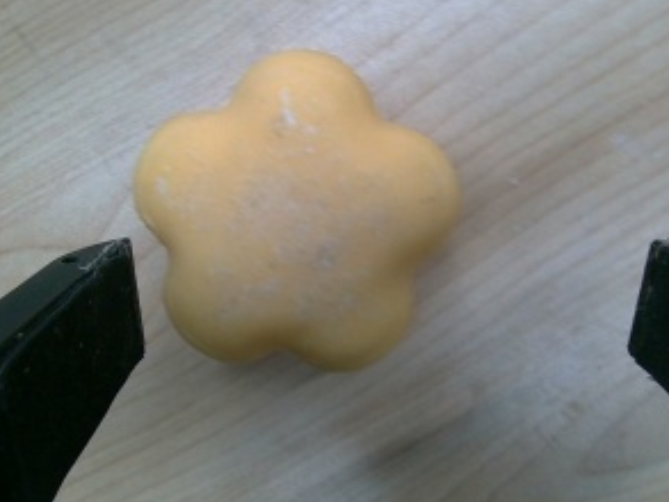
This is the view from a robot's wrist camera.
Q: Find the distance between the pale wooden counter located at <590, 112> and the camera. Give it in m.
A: 0.119 m.
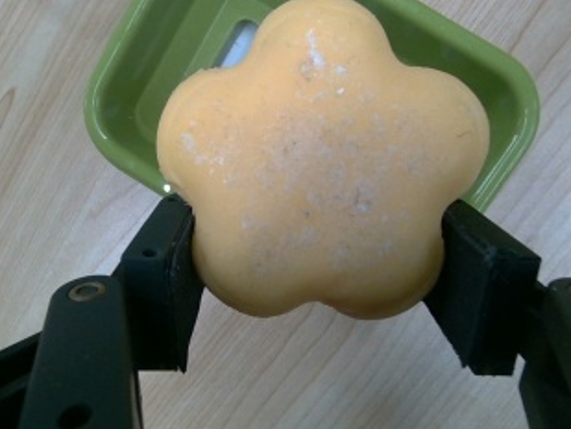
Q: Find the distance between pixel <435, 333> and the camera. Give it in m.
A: 0.165 m.
